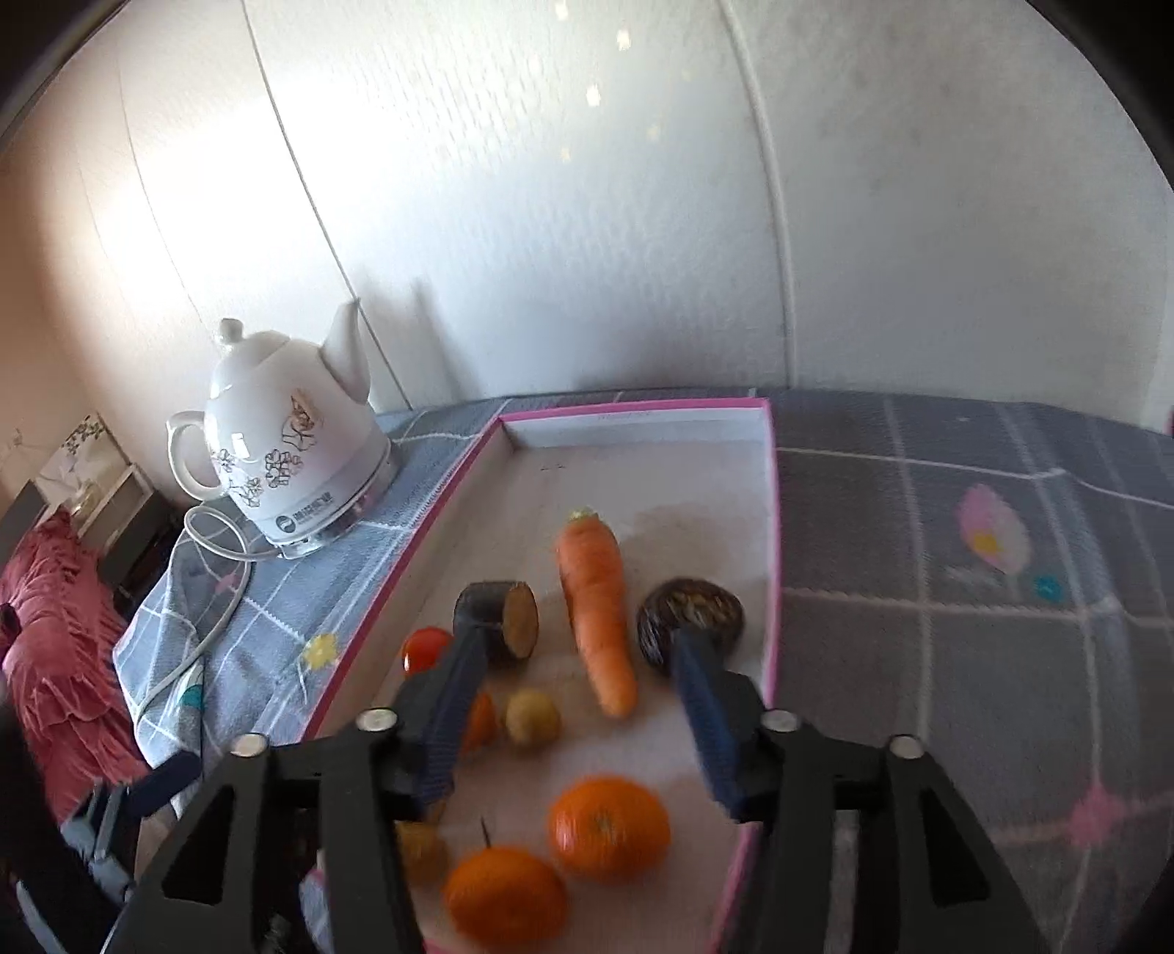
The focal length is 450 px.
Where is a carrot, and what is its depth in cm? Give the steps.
Location: (588, 551)
Edge pixels: (570, 620), (624, 610)
Size in pixels = √((624 − 570)² + (620 − 610)²) = 55 px
Real size ≈ 2.3 cm
Distance = focal length × real size ÷ size in pixels = 450 × 2.3 ÷ 55 = 18.8 cm
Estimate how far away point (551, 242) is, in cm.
29.1
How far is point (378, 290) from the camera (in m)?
0.368
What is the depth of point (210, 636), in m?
0.271
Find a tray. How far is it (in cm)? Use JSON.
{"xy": [682, 481], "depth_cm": 25.5}
